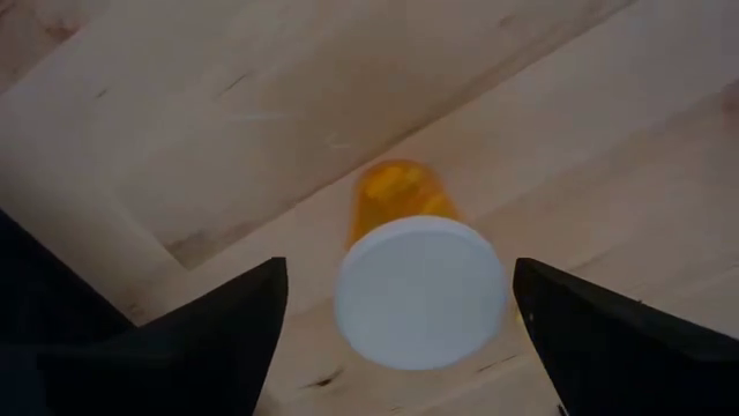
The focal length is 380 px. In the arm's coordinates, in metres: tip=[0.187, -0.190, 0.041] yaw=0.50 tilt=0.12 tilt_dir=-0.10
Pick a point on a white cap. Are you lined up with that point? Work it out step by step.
White cap: at (419, 301)
Going straight down, the gripper lands at: (406, 277)
Error right in the picture ≈ 0.001 m
Error up in the picture ≈ 0.002 m
Picture right, in the arm's axes = (cos(yaw), sin(yaw)) = (cos(0.50), sin(0.50)) = (0.878, 0.479)
Picture up, in the arm's axes = (-sin(yaw), cos(yaw)) = (-0.479, 0.878)
Move = error right × picture right + error up × picture up = 0.001 × (0.878, 0.479) + 0.002 × (-0.479, 0.878) = (0.000, 0.002) m
Target = tip + move = (0.187, -0.190) + (0.000, 0.002) = (0.187, -0.188) m
Length of the move = √(0.000² + 0.002²) = 0.002 m
Lined up (within 0.02 m)? 0.002 < 0.02, so yes
